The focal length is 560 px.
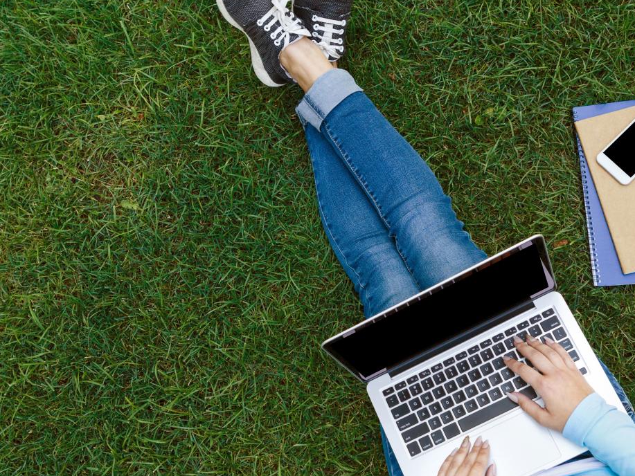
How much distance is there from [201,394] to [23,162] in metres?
1.31

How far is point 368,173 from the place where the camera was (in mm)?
2222

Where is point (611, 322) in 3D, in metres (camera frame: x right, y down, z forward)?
(1.26, 0.36, 2.46)

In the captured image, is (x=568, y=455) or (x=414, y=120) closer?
(x=568, y=455)

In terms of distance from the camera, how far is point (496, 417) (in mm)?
1957

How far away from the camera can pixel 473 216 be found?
248 cm

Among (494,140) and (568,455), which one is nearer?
(568,455)

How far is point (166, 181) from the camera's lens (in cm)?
248

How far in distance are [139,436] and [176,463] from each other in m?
0.20

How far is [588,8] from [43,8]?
243 cm

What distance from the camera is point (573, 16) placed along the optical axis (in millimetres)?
2536

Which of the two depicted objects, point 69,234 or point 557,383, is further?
point 69,234

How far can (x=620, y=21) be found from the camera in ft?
8.33

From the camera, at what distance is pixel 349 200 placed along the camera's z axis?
2299 mm

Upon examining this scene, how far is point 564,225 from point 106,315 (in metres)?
2.04

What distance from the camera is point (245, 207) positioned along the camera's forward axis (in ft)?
8.15

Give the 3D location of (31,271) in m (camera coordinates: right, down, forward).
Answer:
(-1.27, 0.15, 2.45)

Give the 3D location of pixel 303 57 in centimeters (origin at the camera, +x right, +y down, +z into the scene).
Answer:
(-6, -77, 239)

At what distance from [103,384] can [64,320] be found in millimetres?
331

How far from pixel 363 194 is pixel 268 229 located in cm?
46

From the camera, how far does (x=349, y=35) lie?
255 cm
